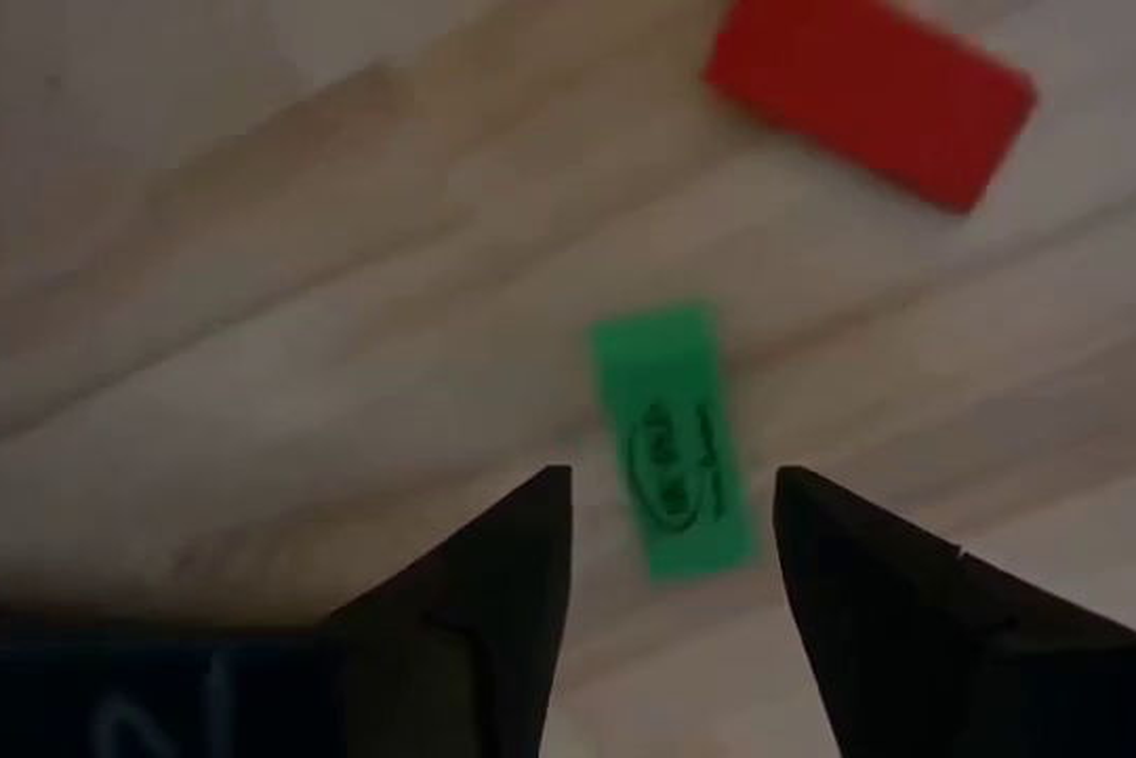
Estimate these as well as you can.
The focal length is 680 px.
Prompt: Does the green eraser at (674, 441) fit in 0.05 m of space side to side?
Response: yes

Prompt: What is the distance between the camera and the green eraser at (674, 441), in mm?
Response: approximately 121 mm

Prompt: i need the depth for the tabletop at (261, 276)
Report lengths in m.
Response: approximately 0.11 m

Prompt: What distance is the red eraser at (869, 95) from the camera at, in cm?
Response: approximately 10 cm

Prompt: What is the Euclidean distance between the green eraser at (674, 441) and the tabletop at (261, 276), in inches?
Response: approximately 3 in

